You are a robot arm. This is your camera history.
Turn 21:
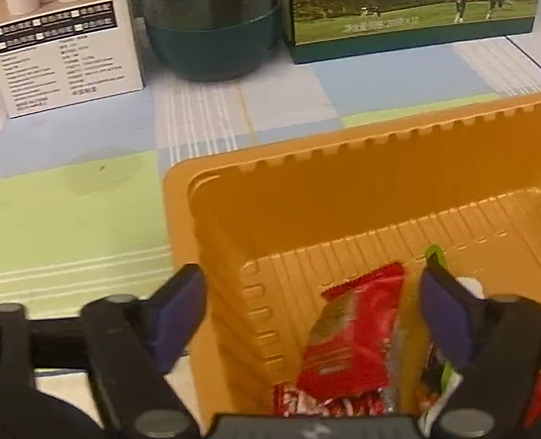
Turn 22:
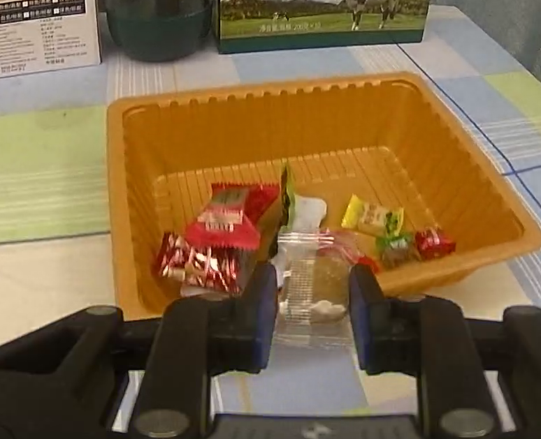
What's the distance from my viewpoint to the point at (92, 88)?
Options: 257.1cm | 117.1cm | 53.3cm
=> 53.3cm
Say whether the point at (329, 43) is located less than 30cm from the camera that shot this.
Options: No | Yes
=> No
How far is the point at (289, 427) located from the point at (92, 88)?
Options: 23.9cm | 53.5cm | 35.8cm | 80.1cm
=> 53.5cm
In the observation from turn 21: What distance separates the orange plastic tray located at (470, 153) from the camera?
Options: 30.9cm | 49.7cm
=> 30.9cm
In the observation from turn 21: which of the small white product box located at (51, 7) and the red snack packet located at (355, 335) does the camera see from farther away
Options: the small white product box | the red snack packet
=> the small white product box
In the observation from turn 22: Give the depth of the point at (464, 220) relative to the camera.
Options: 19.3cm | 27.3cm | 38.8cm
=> 38.8cm
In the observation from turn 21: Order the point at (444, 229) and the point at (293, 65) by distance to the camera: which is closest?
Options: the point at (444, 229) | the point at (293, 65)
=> the point at (444, 229)
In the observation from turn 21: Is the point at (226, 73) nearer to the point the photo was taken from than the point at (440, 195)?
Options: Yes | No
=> No
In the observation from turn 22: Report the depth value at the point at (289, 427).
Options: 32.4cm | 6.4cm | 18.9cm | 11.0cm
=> 6.4cm
